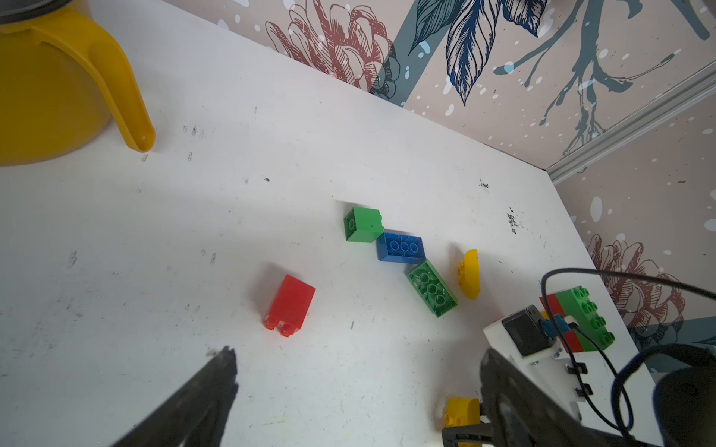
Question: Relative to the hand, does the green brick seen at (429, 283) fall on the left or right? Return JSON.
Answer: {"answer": "right"}

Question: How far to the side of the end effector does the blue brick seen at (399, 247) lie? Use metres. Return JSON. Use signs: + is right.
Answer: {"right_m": 0.057}

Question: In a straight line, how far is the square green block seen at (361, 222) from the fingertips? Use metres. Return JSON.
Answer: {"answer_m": 0.219}

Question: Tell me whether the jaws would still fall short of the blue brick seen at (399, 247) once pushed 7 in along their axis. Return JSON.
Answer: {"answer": true}

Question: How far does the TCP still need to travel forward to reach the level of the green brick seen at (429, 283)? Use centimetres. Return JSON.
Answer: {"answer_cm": 19.7}

